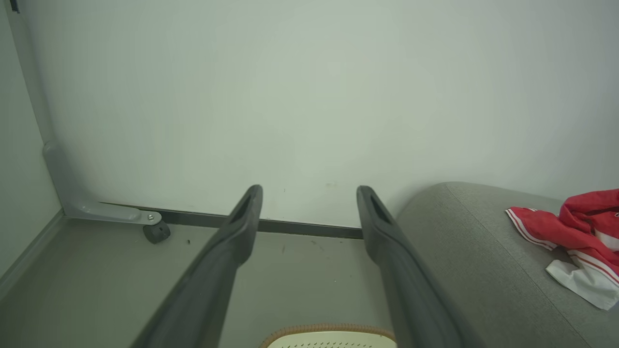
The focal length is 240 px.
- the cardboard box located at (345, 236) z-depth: no cardboard box in this image
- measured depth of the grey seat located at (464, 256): 525 millimetres
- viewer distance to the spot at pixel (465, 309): 492 millimetres
